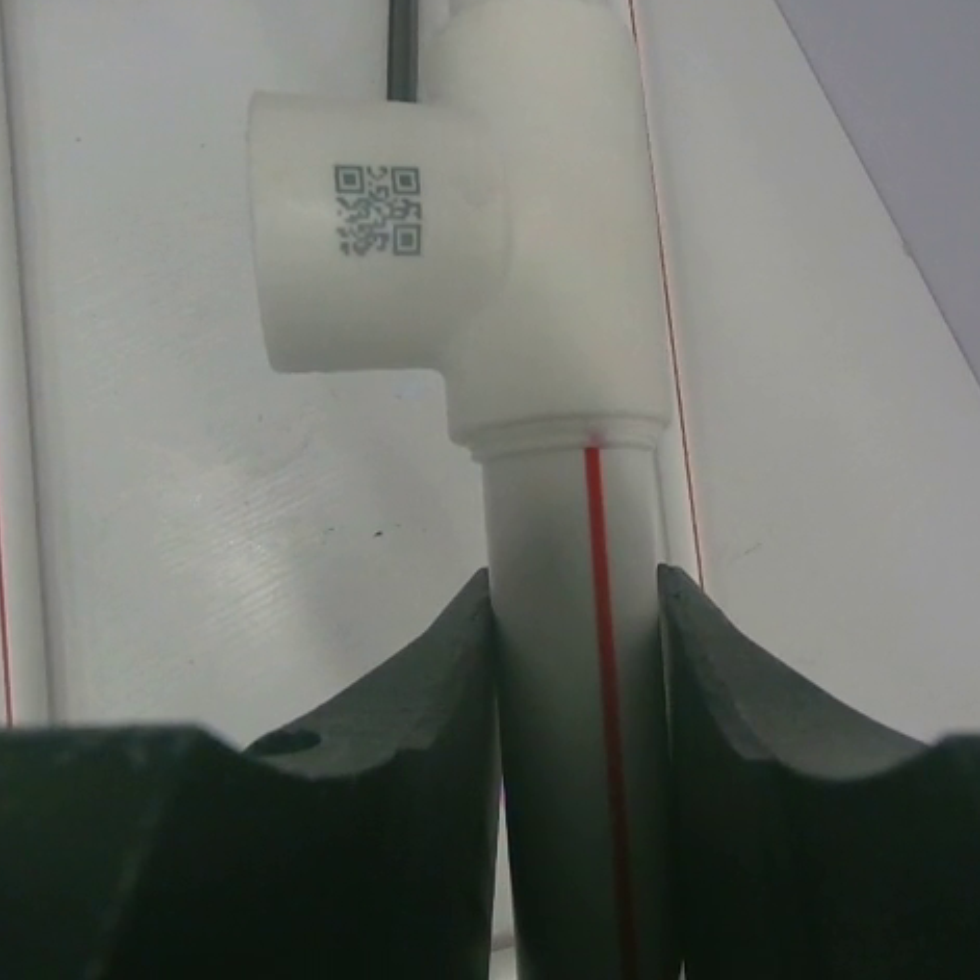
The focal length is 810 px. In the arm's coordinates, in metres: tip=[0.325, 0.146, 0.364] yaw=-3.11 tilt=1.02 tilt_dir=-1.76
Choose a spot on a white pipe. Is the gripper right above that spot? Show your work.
White pipe: at (15, 660)
Where the gripper would land: (394, 580)
Gap right in the picture ≈ -0.188 m
Gap up in the picture ≈ -0.040 m
Picture right, in the arm's axes = (cos(yaw), sin(yaw)) = (cos(-3.11), sin(-3.11)) = (-1.000, -0.032)
Picture up, in the arm's axes = (-sin(yaw), cos(yaw)) = (0.032, -1.000)
Move = gap right * picture right + gap up * picture up = -0.188 * (-1.000, -0.032) + (-0.040) * (0.032, -1.000) = (0.187, 0.046) m
Goal = tip + move = (0.325, 0.146) + (0.187, 0.046) = (0.512, 0.192) m
Distance to move = sqrt(0.187^2 + 0.046^2) = 0.193 m
Lined up (within 0.02 m)? 0.193 >= 0.02, so no
